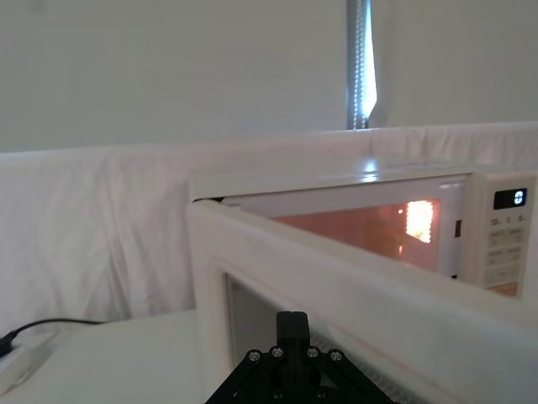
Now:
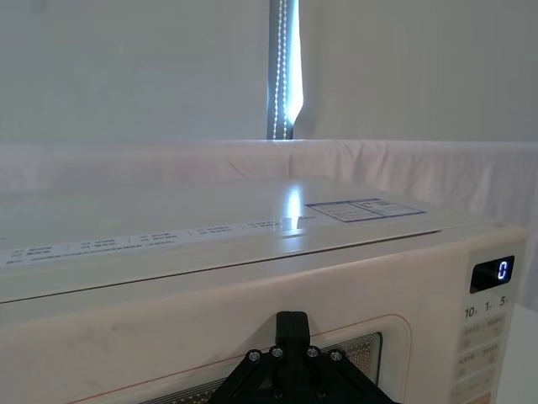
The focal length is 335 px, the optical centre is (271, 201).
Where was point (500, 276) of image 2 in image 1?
[517, 201]
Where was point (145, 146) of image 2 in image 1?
[271, 138]
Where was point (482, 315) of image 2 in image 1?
[505, 225]
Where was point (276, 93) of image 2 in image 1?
[356, 93]
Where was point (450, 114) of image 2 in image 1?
[515, 97]
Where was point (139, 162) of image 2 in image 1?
[268, 148]
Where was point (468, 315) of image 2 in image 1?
[493, 223]
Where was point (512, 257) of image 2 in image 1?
[525, 189]
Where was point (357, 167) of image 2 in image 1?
[424, 147]
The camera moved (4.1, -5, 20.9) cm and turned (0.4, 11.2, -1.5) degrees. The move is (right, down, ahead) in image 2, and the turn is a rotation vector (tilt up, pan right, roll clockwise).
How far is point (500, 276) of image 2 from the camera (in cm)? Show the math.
Match in image 1: (517, 201)
Lens distortion: small
Without the rotation = (517, 201) rotated by (-0.4, -11.2, 1.5) degrees = (428, 208)
Shift in x = 428 - 500 = -72 px
Pixels from centre = 428 - 271 = 157 px
Depth = (focal length · move right - pixels from centre · move ahead) / shift = (335 · 4.1 - 157 · 20.9) / (-72) = (1373.5 - 3281.3) / (-72) = -1907.8 / (-72) = 26.5 cm
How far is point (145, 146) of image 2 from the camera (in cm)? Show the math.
Match in image 1: (271, 138)
Lens distortion: small
Without the rotation = (271, 138) rotated by (-0.4, -11.2, 1.5) degrees = (206, 138)
Shift in x = 206 - 145 = 61 px
Pixels from centre = 206 - 271 = -65 px
Depth = (focal length · move right - pixels from centre · move ahead) / shift = (335 · 4.1 - (-65) · 20.9) / 61 = (1373.5 - (-1358.5)) / 61 = 2732 / 61 = 44.8 cm
